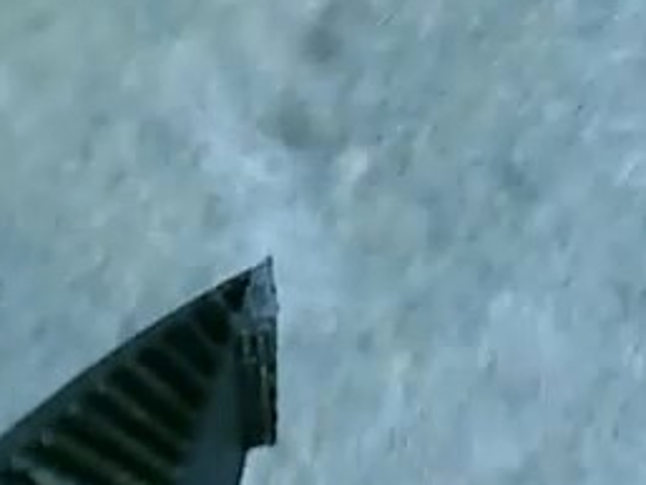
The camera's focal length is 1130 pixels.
**Question:** the depth at pixel [589, 456]?
(1) 21 cm (2) 12 cm
**Answer:** (1)

**Question:** Please report the distance between the lens and pixel [529, 89].
(1) 92 cm (2) 19 cm (3) 42 cm
**Answer:** (2)

**Question:** Give me the range from the camera to pixel [86, 13].
(1) 12 cm (2) 20 cm
**Answer:** (2)

**Question:** depth of pixel [224, 194]
(1) 21 cm (2) 37 cm
**Answer:** (1)

**Question:** Estimate the distance that separates pixel [589, 456] and pixel [365, 64].
(1) 8 cm (2) 12 cm
**Answer:** (1)

